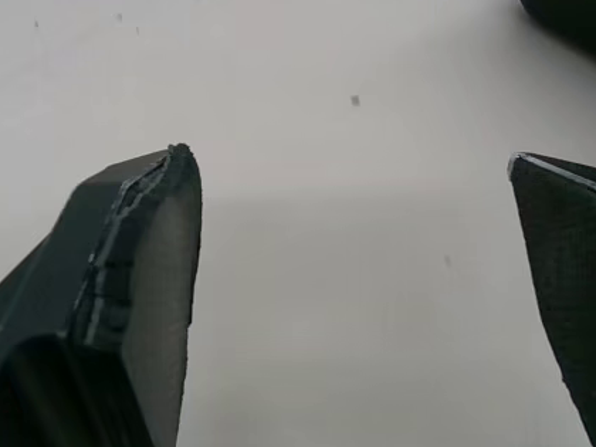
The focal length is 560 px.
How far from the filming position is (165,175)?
3.16 inches

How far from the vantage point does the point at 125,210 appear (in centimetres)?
6.9

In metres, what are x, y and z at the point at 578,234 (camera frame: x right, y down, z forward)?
(0.038, 0.002, 0.074)

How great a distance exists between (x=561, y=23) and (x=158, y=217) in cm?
18.1

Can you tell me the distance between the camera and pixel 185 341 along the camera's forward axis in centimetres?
8.3

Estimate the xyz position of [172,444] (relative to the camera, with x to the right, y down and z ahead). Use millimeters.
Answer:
(-16, 29, 74)

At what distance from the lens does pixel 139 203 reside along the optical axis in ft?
0.231

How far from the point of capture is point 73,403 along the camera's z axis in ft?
0.197

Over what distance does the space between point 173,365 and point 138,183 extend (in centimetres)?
2.5

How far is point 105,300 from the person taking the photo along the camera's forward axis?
0.197ft

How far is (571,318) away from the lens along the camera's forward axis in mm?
77

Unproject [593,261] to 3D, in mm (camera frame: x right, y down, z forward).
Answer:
(38, 5, 70)

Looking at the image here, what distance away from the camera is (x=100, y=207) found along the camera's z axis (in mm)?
69

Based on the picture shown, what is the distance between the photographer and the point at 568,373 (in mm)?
78
